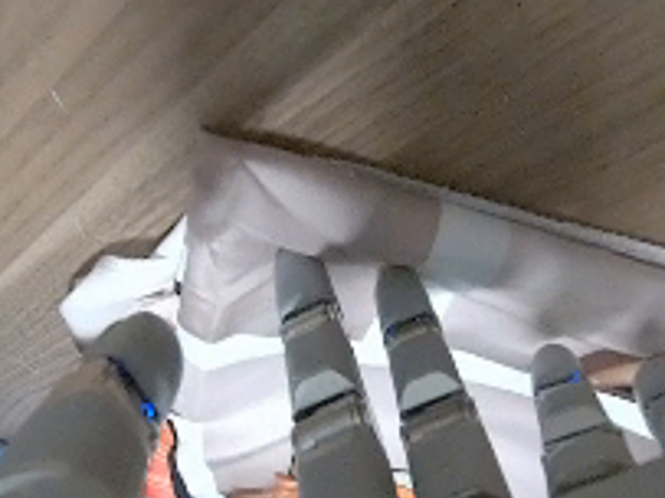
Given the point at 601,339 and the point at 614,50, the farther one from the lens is the point at 601,339.
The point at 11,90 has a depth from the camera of 190 mm.
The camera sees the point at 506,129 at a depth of 171 mm.
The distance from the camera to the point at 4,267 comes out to 268 mm.
